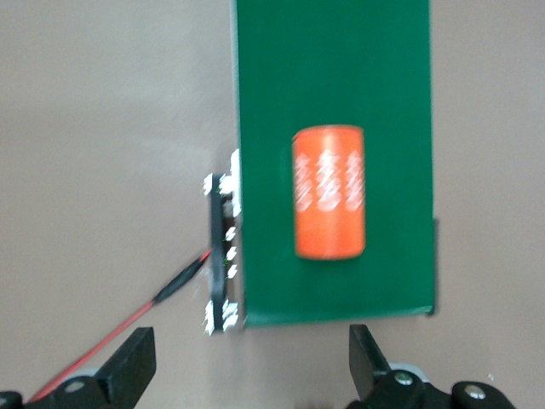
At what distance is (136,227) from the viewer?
0.304 m

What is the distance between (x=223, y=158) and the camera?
1.014 ft

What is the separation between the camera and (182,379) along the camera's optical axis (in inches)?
12.31

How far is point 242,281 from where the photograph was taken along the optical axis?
247 millimetres

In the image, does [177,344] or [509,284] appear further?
[509,284]

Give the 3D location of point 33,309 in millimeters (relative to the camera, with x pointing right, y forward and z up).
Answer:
(-221, 299, -93)

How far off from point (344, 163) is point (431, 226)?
3.63 inches

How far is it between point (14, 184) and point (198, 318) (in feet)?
0.676

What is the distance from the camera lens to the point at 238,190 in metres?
0.243

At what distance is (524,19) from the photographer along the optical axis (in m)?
0.331

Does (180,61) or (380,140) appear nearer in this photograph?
(380,140)

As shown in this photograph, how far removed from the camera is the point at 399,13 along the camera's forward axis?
24.5 cm

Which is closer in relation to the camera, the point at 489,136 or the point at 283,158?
the point at 283,158

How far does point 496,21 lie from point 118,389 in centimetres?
43.1

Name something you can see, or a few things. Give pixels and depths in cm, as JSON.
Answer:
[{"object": "long dark-green conveyor belt", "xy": [331, 68], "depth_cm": 24.4}]

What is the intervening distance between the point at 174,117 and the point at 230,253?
142mm

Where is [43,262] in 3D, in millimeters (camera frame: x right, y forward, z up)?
(-212, 298, -50)

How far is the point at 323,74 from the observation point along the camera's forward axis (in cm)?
24.4
